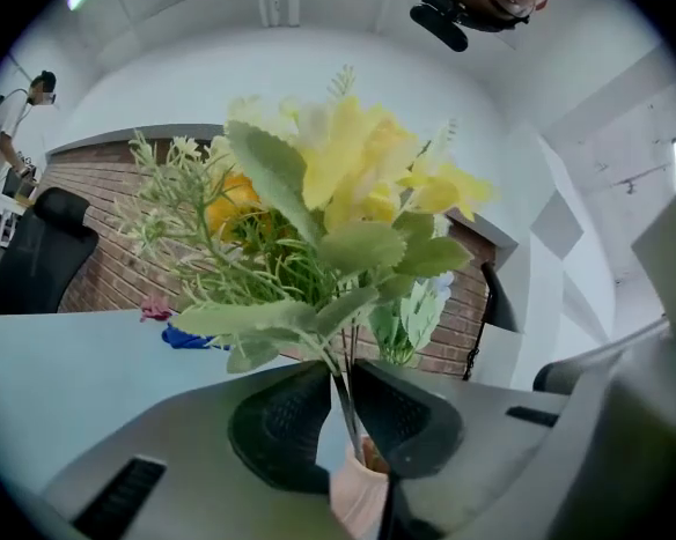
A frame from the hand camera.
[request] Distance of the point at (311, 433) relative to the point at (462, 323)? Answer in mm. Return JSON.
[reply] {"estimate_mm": 759}
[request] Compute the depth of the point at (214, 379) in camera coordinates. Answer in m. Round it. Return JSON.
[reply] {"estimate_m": 0.26}
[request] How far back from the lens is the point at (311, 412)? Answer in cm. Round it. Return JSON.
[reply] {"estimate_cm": 7}
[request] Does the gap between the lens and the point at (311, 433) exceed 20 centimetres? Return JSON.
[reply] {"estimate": false}
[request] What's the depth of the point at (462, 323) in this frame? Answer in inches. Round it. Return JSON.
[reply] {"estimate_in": 24}
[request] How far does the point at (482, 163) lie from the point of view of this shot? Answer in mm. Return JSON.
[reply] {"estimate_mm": 583}
